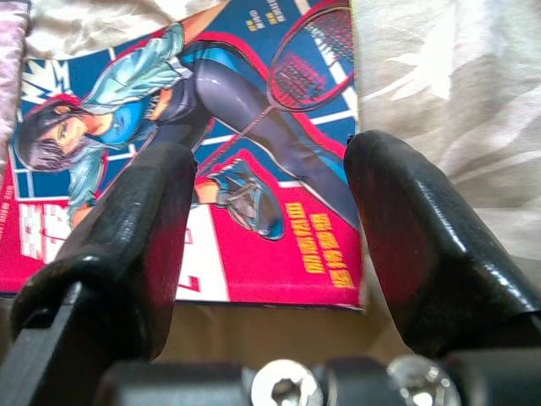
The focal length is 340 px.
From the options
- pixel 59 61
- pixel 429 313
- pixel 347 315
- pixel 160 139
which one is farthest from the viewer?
pixel 59 61

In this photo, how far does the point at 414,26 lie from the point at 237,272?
0.433ft

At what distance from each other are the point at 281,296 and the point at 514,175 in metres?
0.093

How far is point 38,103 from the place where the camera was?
217 millimetres

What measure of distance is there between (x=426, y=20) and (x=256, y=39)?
0.077 m

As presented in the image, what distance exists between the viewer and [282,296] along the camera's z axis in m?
0.122

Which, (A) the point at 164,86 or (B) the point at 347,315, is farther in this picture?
(A) the point at 164,86

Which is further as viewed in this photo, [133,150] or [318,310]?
[133,150]

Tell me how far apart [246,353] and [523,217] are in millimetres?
116

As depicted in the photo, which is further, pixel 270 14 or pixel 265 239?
pixel 270 14

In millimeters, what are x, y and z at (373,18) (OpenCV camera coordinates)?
(50, -86, 159)

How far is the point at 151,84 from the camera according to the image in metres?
0.186

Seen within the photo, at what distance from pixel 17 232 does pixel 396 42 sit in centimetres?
21.8

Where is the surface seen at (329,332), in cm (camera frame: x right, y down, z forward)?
(2.4, 5.1, 12.9)

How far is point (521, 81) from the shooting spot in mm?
127

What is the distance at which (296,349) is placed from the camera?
135 mm

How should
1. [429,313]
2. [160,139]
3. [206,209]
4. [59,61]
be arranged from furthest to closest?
[59,61] → [160,139] → [206,209] → [429,313]

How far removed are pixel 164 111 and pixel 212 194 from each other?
0.197 ft

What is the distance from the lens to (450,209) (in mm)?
61

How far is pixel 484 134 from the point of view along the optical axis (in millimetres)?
125

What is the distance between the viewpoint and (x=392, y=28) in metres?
0.153

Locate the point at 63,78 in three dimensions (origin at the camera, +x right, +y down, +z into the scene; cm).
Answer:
(-13.1, -7.8, 21.7)

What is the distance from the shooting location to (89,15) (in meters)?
0.250
